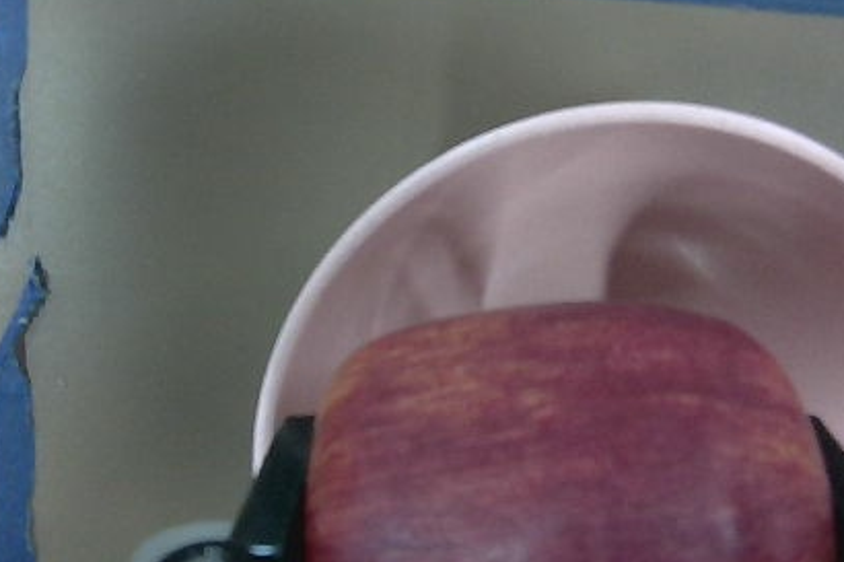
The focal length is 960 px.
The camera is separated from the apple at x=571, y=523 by 11.0 cm.
